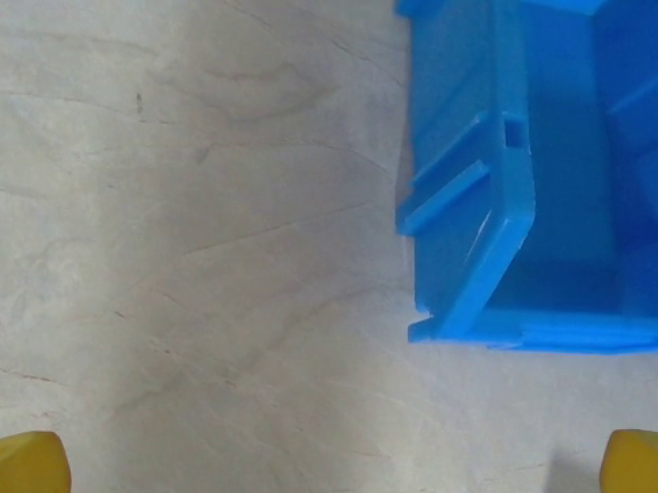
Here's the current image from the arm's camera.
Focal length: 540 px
Q1. The blue bin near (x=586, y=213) is on the left or the right of the end effector?
A1. right

Q2. Approach-axis distance from fingertips to the blue bin, please.
A2. around 0.228 m

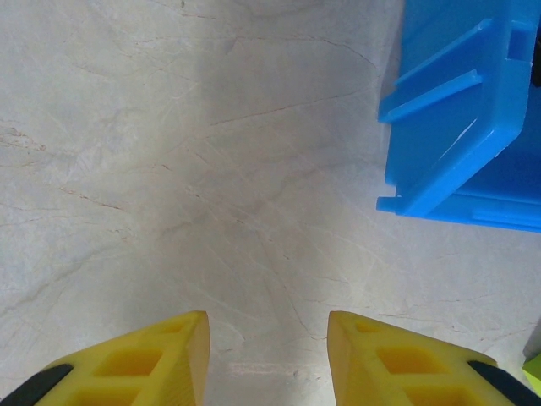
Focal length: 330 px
Q3. The bin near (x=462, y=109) is on the left or the right of the end effector?
A3. right

Q4. Approach-axis distance from fingertips to the bin, please.
A4. around 0.072 m

